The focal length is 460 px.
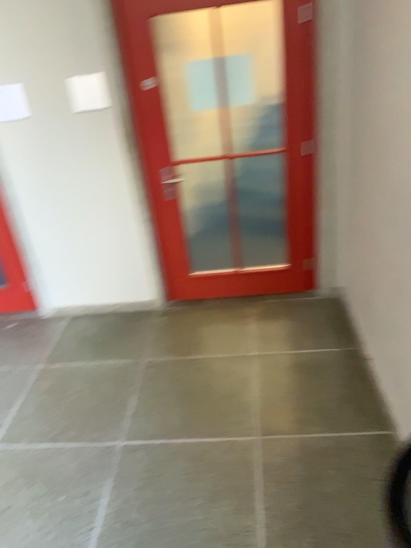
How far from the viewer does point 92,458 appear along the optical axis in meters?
2.36

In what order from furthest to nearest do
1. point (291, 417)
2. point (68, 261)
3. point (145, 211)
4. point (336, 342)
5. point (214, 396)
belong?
point (68, 261) → point (145, 211) → point (336, 342) → point (214, 396) → point (291, 417)

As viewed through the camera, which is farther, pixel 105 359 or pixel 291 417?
pixel 105 359

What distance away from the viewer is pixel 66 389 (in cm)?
285

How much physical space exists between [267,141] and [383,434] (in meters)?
1.91

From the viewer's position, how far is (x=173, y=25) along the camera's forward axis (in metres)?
2.74

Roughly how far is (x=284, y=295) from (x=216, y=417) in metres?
1.29

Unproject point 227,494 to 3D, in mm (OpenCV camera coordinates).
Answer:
(94, 1012, 2082)

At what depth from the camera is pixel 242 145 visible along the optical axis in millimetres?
3086

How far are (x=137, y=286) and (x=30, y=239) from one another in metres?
0.87

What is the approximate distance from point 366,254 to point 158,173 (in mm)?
1472

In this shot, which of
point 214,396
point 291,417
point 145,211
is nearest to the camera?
point 291,417

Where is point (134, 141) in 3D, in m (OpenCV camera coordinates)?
(-0.47, -0.87, 3.02)

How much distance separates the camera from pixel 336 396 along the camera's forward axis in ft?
8.30

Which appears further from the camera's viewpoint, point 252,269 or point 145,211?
point 252,269

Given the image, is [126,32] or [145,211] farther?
[145,211]

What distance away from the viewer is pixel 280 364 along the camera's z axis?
2.83m

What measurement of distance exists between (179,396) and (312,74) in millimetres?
2110

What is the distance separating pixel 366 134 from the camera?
243cm

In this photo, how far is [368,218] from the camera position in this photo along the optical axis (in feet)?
8.22

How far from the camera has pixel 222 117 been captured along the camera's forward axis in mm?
2998

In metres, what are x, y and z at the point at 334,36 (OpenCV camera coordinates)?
(0.74, -1.36, 2.64)

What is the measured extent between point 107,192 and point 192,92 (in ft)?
2.93
